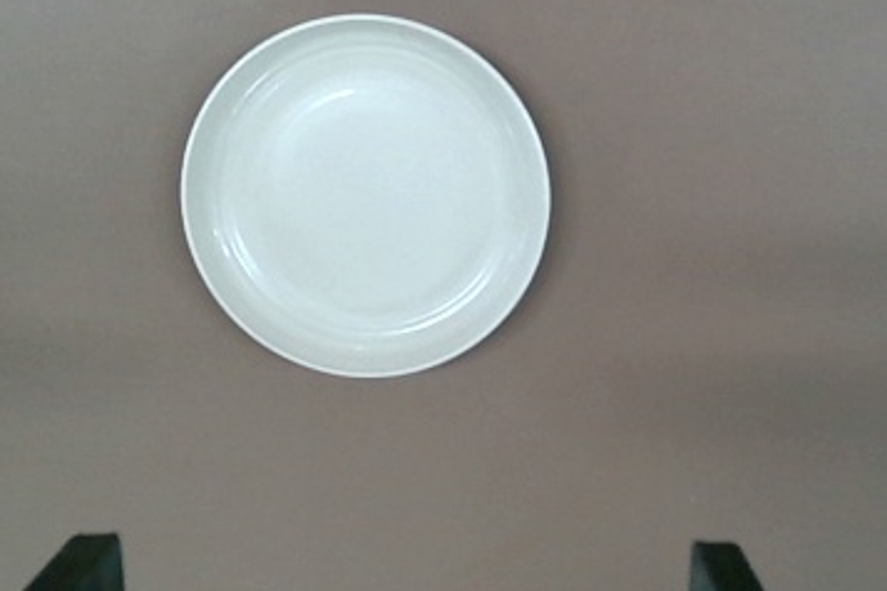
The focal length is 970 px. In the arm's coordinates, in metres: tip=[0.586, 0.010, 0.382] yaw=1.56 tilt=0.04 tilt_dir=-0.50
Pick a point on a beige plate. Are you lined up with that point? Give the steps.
Beige plate: pixel (366, 194)
Where the gripper would land: (466, 214)
Gap right in the image ~ -0.056 m
Gap up in the image ~ 0.011 m
Image right, in the arm's axes = (cos(yaw), sin(yaw)) = (cos(1.56), sin(1.56)) = (0.011, 1.000)
Image up, in the arm's axes = (-sin(yaw), cos(yaw)) = (-1.000, 0.011)
Move = gap right * image right + gap up * image up = -0.056 * (0.011, 1.000) + 0.011 * (-1.000, 0.011) = (-0.012, -0.056) m
New position = tip + move = (0.586, 0.010) + (-0.012, -0.056) = (0.574, -0.046) m
Length of the move = sqrt((-0.012)**2 + (-0.056)**2) = 0.057 m
Lined up (within 0.02 m)? 0.057 >= 0.02, so no
